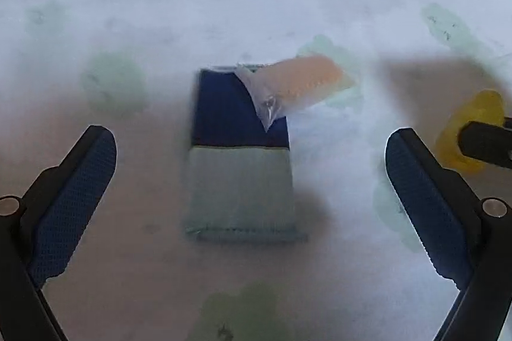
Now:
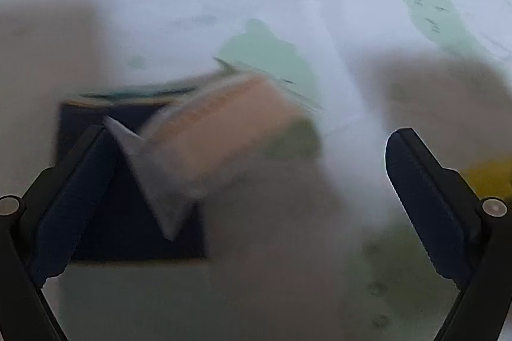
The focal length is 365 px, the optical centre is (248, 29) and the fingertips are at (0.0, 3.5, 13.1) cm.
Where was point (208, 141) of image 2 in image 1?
[291, 81]
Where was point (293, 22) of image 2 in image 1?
[346, 35]
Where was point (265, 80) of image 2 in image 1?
[328, 59]
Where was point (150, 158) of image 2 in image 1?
[258, 88]
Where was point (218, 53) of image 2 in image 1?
[297, 52]
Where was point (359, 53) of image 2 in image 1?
[391, 53]
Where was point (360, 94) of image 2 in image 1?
[391, 76]
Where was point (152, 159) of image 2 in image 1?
[258, 89]
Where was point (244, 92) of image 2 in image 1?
[314, 61]
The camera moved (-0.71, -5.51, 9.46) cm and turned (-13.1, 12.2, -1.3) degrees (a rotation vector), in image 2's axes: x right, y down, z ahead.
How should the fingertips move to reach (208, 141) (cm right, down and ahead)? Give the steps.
In image 1: (291, 81)
Lens distortion: small
With the camera's turn undone = (291, 81) rotated by (13.1, -12.2, 1.3) degrees = (212, -3)
Parallax in y = -3 - 141 = -144 px
Pixels from centre = -3 - 29 = -32 px
Depth = (focal length × move down - pixels from centre × move ahead) / parallax = (365 × (-5.51) - (-32) × 9.46) / (-144) = (-2011.15 - (-302.72)) / (-144) = -1708.43 / (-144) = 11.9 cm
Right of the camera ≈ -1.4 cm
Down from the camera ≈ 3.8 cm
Offset = (right, down, depth) - fingertips = (-1.4, 3.8, 11.9) - (0.0, 3.5, 13.1) = (-1.4, 0.3, -1.2) cm
Between the fingers? yes
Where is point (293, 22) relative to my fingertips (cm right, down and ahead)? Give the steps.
In image 1: (346, 35)
Lens distortion: small
With the camera's turn undone = (346, 35) rotated by (13.1, -12.2, 1.3) degrees = (268, -47)
Parallax in y = -47 - 22 = -69 px
Pixels from centre = -47 - 29 = -76 px
Depth = (focal length × move down - pixels from centre × move ahead) / parallax = (365 × (-5.51) - (-76) × 9.46) / (-69) = (-2011.15 - (-718.96)) / (-69) = -1292.19 / (-69) = 18.7 cm
Right of the camera = (x - centre x) × depth / focal length = (293 - 248) × 18.7 / 365 = 2.3 cm
Down from the camera = (y - centre y) × depth / focal length = (22 - 29) × 18.7 / 365 = -0.4 cm
Offset = (right, down, depth) - fingertips = (2.3, -0.4, 18.7) - (0.0, 3.5, 13.1) = (2.3, -3.9, 5.6) cm
Between the fingers? no
